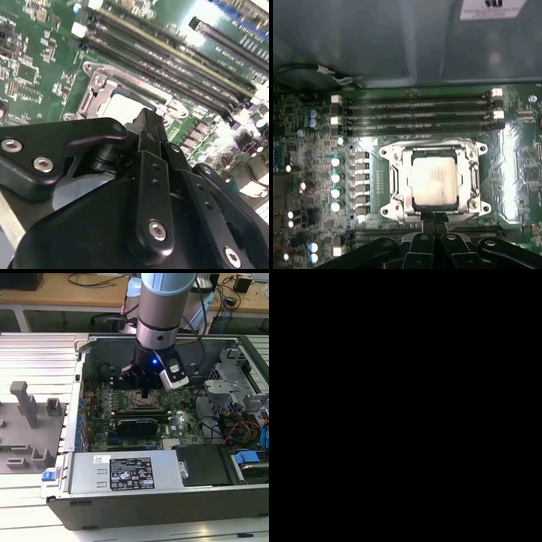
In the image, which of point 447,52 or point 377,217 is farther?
point 377,217

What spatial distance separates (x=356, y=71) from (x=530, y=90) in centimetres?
16.8

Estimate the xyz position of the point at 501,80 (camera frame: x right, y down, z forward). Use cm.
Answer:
(9.2, -5.3, 21.0)

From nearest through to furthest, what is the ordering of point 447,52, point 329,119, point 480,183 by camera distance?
1. point 447,52
2. point 480,183
3. point 329,119

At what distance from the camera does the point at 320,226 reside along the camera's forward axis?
21.6 cm

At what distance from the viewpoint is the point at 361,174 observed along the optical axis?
0.211m

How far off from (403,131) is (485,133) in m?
0.080

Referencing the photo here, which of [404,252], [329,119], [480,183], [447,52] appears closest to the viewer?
[404,252]

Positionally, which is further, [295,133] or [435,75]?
[295,133]

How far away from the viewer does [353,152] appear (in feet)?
0.724

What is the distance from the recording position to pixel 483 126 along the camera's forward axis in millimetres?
211

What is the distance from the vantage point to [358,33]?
14.0 cm

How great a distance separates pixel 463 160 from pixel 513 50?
10.1cm

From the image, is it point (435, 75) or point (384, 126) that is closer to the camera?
point (435, 75)

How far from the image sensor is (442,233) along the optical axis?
0.125 meters

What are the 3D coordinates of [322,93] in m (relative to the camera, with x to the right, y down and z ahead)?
(-0.087, -0.042, 0.232)

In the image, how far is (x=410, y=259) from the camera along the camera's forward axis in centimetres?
9.0

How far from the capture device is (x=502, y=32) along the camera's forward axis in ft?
0.435

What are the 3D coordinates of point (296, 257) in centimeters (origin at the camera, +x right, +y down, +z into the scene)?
(-10.6, 11.7, 21.4)

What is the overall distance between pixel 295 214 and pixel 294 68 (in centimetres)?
13.1

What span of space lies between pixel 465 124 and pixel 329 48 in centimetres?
13.4

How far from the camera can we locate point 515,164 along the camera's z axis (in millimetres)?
206

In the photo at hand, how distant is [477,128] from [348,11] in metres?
0.148
